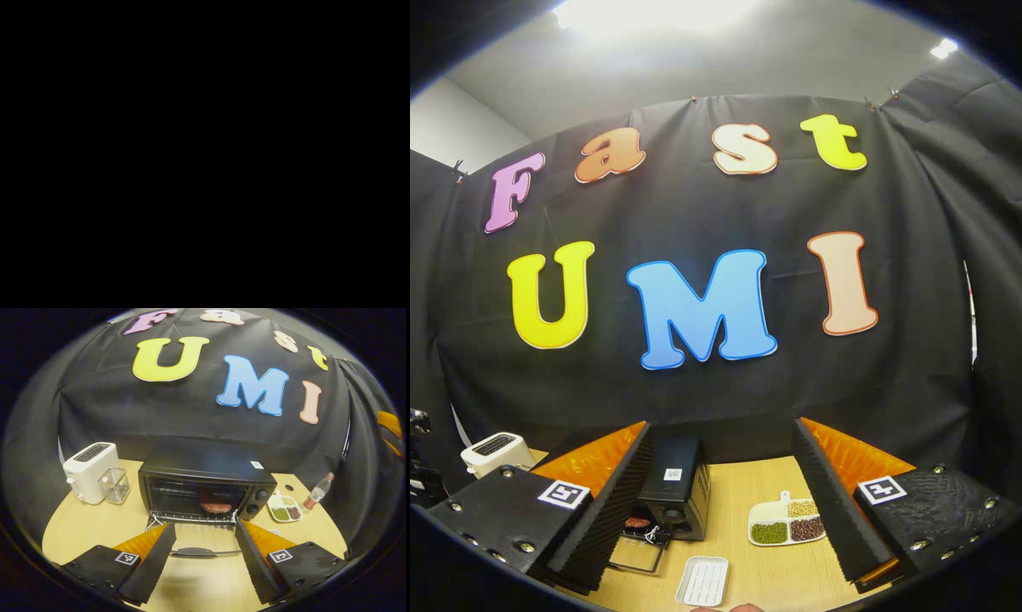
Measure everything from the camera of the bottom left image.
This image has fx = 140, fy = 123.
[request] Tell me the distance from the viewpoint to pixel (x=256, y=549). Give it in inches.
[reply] That's 3.0 inches.
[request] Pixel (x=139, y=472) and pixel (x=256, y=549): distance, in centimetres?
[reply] About 27.9 centimetres apart.
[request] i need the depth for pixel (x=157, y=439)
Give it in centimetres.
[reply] Looks like 60.6 centimetres.
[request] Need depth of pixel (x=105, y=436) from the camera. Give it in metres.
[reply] Close to 0.571 metres.
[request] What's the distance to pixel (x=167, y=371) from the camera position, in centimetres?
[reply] 43.3 centimetres or so.
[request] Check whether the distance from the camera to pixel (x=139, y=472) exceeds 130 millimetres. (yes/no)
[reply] Yes
